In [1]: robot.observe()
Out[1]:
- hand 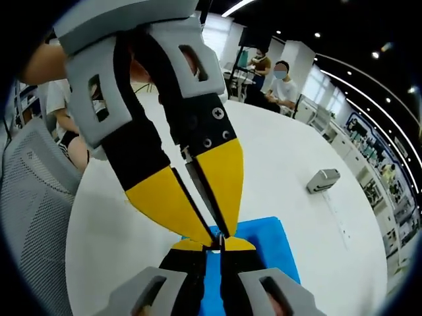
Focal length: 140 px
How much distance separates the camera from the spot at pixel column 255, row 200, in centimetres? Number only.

24.1

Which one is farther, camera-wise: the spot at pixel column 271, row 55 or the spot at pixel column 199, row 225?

spot at pixel column 271, row 55

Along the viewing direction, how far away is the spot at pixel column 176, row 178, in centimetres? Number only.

5.3

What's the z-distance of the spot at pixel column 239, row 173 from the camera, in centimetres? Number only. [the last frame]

6.1

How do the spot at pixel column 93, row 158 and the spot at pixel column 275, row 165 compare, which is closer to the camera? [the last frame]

spot at pixel column 93, row 158

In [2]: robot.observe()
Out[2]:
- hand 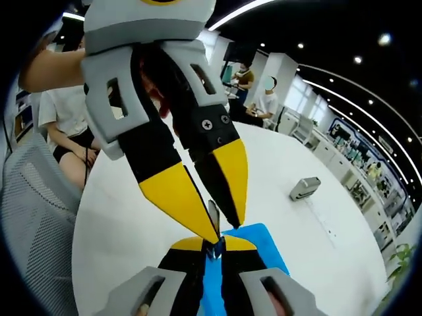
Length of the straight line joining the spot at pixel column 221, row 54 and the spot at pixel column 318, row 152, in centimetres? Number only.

362.1

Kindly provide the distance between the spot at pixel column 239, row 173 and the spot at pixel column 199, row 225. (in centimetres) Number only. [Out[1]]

3.0

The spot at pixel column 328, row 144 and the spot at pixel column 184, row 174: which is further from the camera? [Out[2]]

spot at pixel column 328, row 144

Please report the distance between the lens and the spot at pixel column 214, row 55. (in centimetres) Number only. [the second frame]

307.9

